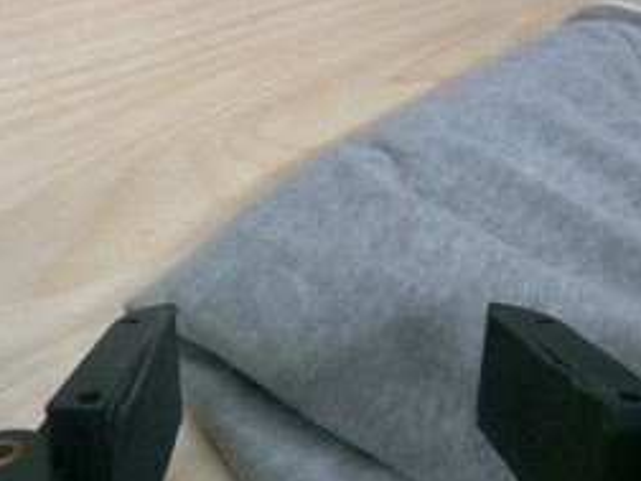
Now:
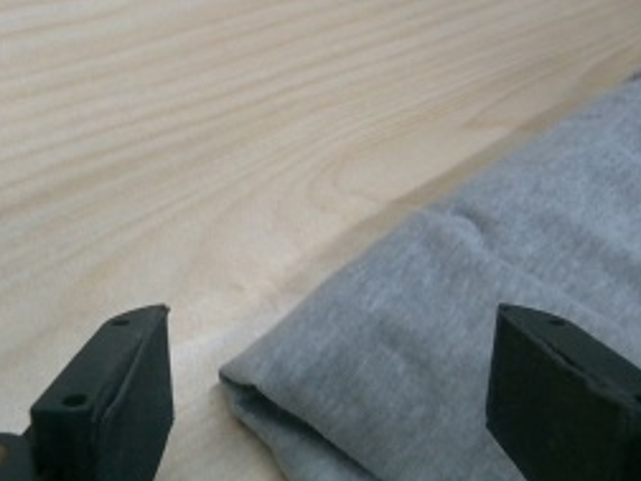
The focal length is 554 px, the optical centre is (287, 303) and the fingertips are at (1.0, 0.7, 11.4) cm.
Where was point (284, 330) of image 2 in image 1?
[185, 261]
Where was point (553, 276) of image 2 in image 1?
[468, 207]
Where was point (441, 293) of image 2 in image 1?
[347, 219]
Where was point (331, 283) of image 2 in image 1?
[237, 216]
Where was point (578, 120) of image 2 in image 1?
[505, 61]
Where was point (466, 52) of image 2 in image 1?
[395, 11]
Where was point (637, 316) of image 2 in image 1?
[553, 244]
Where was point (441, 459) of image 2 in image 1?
[348, 378]
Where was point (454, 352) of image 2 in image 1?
[355, 270]
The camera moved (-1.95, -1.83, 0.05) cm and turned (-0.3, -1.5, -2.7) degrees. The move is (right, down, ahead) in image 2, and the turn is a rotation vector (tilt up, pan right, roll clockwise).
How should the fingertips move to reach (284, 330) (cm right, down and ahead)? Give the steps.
Same point in image 1: (185, 261)
Lens distortion: small
Corrected for the turn = (185, 261) rotated by (0.3, 1.5, 2.7) degrees = (202, 254)
Disparity in x = 202 - 284 = -82 px
Pixels from centre = 202 - 287 = -85 px
Depth = (focal length * move right - pixels from centre * move ahead) / disparity = (554 * (-1.95) - (-85) * 0.05) / (-82) = (-1080.3 - (-4.25)) / (-82) = -1076.05 / (-82) = 13.1 cm
Right of the camera = (x - centre x) * depth / focal length = (284 - 287) * 13.1 / 554 = -0.1 cm
Down from the camera = (y - centre y) * depth / focal length = (330 - 303) * 13.1 / 554 = 0.6 cm
Offset = (right, down, depth) - fingertips = (-0.1, 0.6, 13.1) - (1.0, 0.7, 11.4) = (-1.1, -0.1, 1.7) cm
Would the fingertips close on that exact spot? no
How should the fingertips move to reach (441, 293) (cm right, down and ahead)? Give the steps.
Same point in image 1: (347, 219)
Lens distortion: small
Corrected for the turn = (347, 219) rotated by (0.3, 1.5, 2.7) degrees = (366, 219)
Disparity in x = 366 - 441 = -75 px
Pixels from centre = 366 - 287 = 79 px
Depth = (focal length * move right - pixels from centre * move ahead) / disparity = (554 * (-1.95) - 79 * 0.05) / (-75) = (-1080.3 - 3.95) / (-75) = -1084.25 / (-75) = 14.5 cm
Right of the camera = (x - centre x) * depth / focal length = (441 - 287) * 14.5 / 554 = 4.0 cm
Down from the camera = (y - centre y) * depth / focal length = (293 - 303) * 14.5 / 554 = -0.3 cm
Offset = (right, down, depth) - fingertips = (4.0, -0.3, 14.5) - (1.0, 0.7, 11.4) = (3.0, -1.0, 3.1) cm
Would the fingertips close on that exact spot? no
